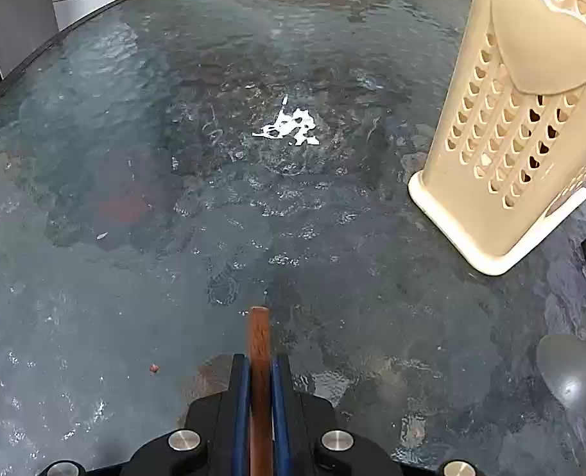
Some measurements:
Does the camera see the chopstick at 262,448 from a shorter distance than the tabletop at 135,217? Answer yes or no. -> Yes
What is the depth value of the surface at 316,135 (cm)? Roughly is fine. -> 21 cm
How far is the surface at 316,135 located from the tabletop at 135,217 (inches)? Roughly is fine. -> 4 in
